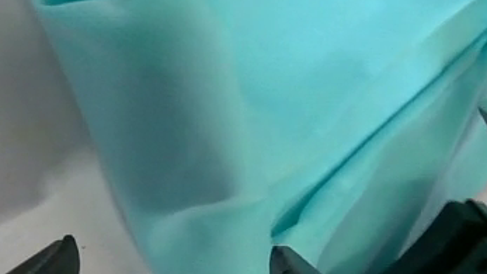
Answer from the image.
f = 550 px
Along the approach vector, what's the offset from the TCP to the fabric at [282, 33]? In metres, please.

About 0.079 metres

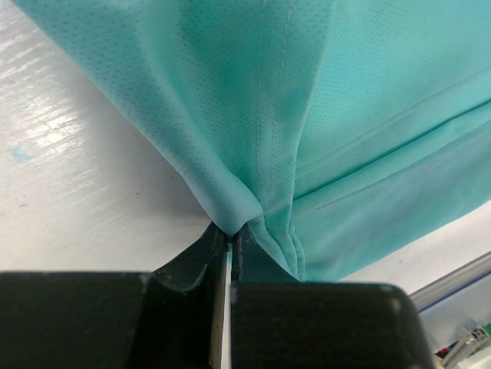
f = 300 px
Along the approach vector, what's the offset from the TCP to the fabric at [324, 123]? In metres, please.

About 0.019 metres

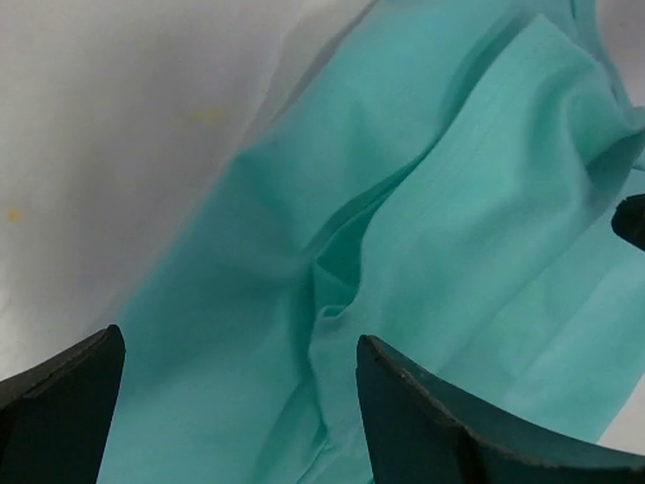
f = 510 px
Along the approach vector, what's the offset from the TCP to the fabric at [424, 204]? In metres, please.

About 0.054 metres

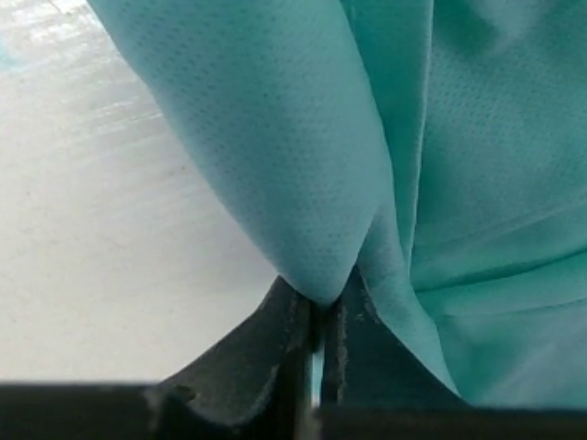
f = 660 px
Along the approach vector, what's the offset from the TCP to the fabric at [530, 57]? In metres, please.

About 0.018 metres

